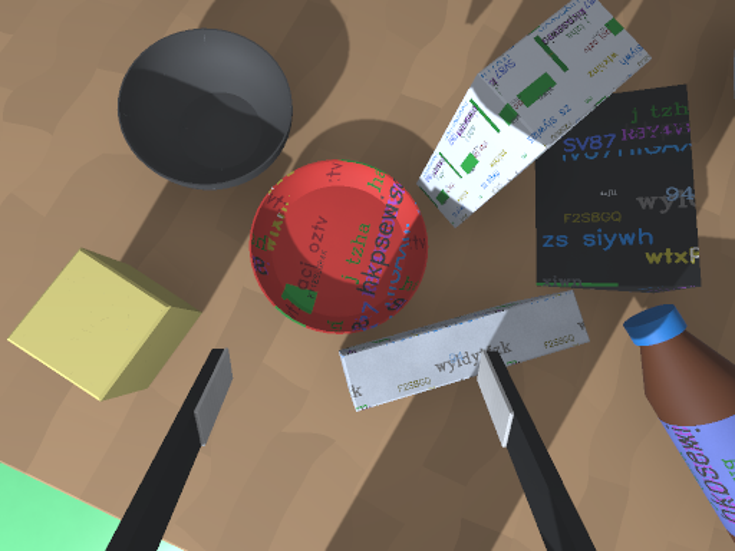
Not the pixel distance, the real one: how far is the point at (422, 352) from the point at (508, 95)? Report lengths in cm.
12 cm
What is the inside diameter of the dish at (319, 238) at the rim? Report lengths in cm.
11 cm
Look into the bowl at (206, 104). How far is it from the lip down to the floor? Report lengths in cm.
3 cm
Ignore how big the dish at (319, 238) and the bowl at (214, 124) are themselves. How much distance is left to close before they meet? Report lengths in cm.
1 cm
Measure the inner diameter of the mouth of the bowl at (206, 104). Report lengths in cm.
10 cm
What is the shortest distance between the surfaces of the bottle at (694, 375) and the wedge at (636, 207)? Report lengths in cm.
1 cm
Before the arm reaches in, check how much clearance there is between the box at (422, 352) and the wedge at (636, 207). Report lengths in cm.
2 cm
